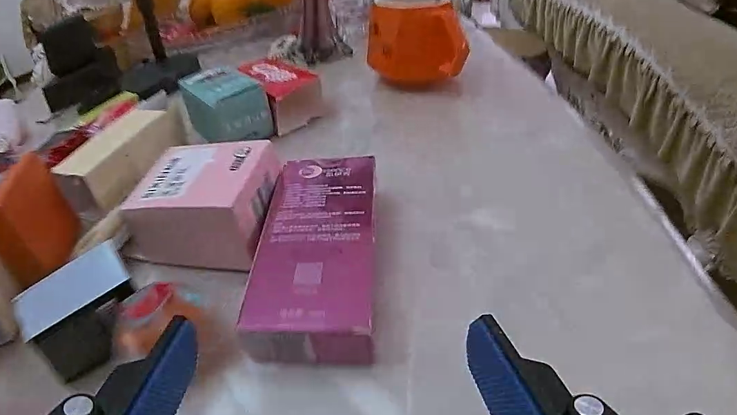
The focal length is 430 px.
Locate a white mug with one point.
I'd need a view that shows the white mug, and this one doesn't.
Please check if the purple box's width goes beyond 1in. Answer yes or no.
Yes.
